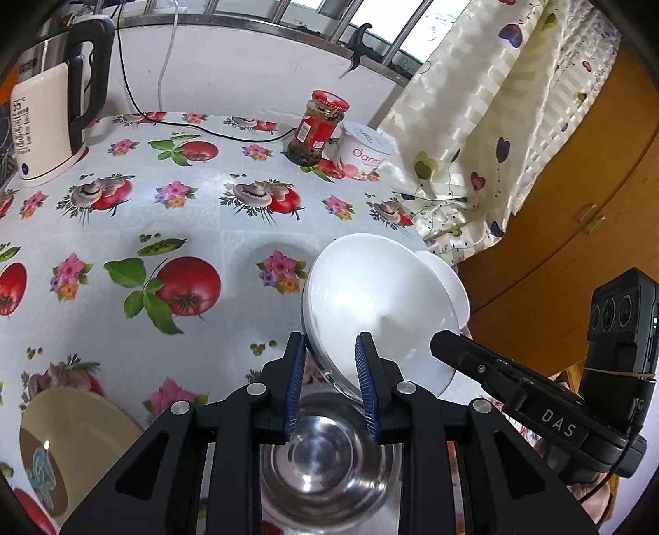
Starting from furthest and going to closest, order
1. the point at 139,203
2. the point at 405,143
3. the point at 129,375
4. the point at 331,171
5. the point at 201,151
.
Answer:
the point at 405,143
the point at 331,171
the point at 201,151
the point at 139,203
the point at 129,375

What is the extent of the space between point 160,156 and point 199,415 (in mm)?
389

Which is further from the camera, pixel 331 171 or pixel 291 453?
pixel 331 171

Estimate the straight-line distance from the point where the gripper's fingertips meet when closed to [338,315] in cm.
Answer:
2.5

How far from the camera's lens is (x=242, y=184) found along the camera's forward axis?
1.089ft

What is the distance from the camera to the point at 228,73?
376 mm

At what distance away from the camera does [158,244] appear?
22.7cm

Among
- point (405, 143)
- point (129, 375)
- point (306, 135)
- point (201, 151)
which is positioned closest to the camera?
point (129, 375)

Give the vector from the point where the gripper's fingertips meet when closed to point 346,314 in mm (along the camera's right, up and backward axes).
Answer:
(12, 11, -27)

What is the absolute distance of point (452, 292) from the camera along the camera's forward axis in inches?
12.60

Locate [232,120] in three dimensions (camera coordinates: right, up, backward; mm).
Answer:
(-197, 323, -427)

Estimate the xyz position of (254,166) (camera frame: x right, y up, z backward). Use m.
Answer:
(-0.118, 0.177, -0.368)

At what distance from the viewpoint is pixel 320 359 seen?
0.116 meters

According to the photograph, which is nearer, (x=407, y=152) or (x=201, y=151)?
(x=201, y=151)

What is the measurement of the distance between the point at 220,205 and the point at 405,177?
0.477m

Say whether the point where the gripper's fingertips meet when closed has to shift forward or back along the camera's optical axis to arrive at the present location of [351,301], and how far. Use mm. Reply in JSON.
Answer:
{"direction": "forward", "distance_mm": 31}

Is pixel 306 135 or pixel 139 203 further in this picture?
pixel 306 135

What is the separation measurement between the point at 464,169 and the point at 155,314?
72.3 centimetres

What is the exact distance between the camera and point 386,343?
0.164 metres

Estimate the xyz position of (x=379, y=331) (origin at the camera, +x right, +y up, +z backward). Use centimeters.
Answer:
(3.5, -3.7, -16.8)

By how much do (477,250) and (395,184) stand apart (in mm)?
274

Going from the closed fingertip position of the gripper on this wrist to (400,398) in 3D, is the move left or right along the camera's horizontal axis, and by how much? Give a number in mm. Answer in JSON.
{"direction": "right", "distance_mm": 24}

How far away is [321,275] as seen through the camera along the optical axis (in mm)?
142

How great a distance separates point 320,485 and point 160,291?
0.231 m

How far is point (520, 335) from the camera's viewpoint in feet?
2.507

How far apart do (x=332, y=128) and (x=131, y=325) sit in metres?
0.400

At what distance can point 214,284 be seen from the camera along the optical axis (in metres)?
0.235
